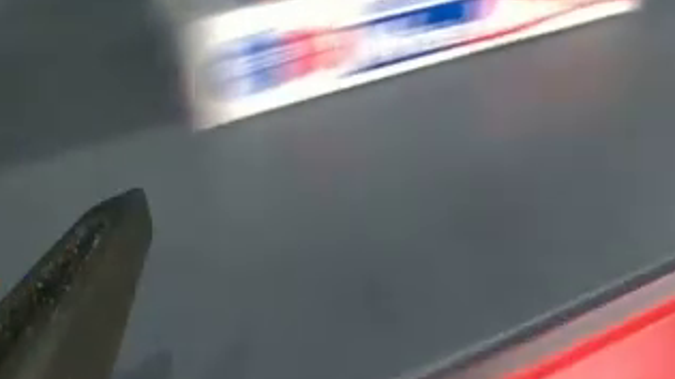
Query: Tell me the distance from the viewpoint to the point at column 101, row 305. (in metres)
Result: 0.104 m.
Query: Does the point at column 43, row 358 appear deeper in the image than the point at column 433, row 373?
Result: Nope.
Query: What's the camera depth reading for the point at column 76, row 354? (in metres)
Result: 0.095 m.
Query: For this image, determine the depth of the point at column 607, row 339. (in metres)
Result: 0.200 m.
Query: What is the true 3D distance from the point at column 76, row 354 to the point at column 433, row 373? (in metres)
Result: 0.108 m.
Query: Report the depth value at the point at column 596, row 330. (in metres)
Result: 0.198 m.
